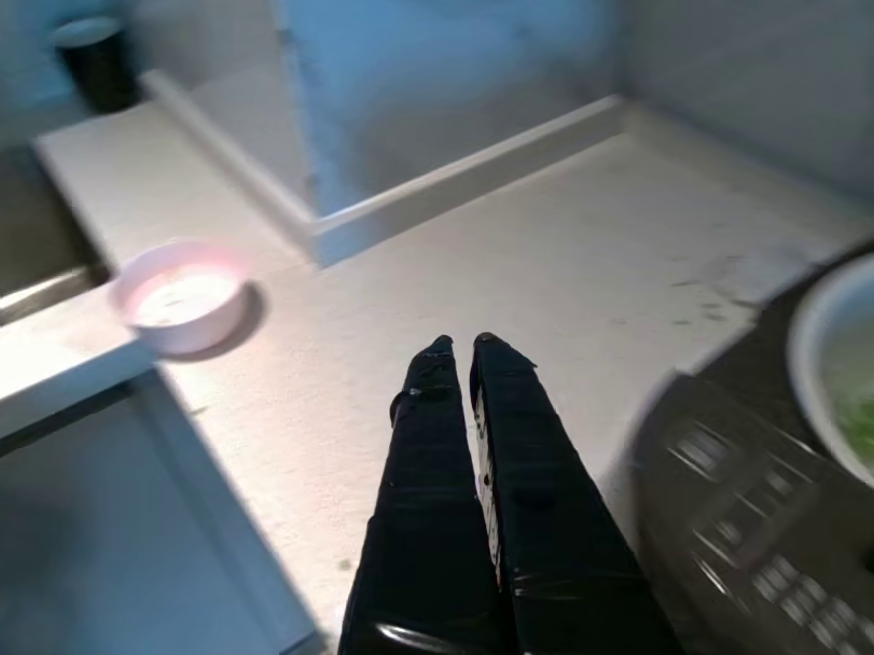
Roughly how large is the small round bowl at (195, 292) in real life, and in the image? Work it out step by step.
Actual size ≈ 11.8 cm
Edges: (123, 320), (245, 274)
Size in the image = √((245 − 123)² + (320 − 274)²) = 130 px
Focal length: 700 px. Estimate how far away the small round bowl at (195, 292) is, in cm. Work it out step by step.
Distance = focal length × actual size / size in the image = 700 × 11.8 / 130 = 63.5 cm
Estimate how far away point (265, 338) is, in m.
0.611
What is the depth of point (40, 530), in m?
0.709
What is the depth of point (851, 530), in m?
0.240
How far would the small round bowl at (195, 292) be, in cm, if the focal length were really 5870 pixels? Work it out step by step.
Distance = focal length × actual size / size in the image = 5870 × 11.8 / 130 = 532.8 cm
